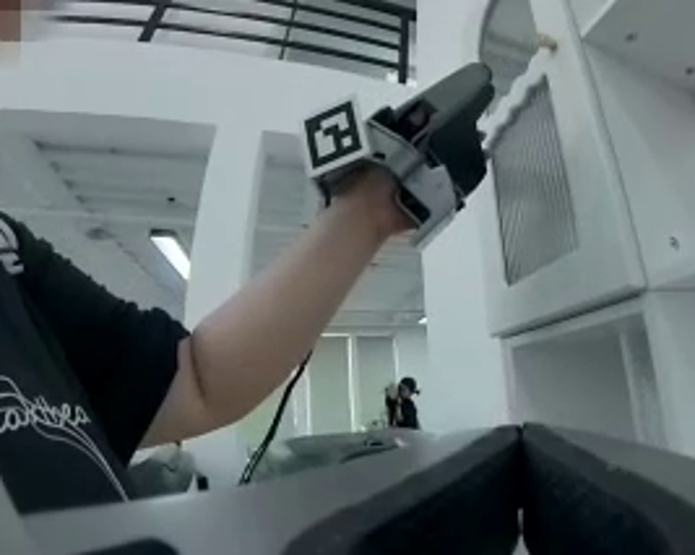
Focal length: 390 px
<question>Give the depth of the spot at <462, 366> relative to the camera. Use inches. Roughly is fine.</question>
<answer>around 52 in</answer>
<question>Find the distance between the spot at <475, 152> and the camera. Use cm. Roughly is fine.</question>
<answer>around 36 cm</answer>
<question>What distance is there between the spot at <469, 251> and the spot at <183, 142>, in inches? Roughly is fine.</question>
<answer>around 60 in</answer>
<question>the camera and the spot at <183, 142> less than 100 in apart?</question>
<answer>yes</answer>
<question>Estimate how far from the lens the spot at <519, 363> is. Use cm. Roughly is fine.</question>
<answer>around 51 cm</answer>
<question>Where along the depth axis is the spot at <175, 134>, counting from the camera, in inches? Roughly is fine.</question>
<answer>around 76 in</answer>
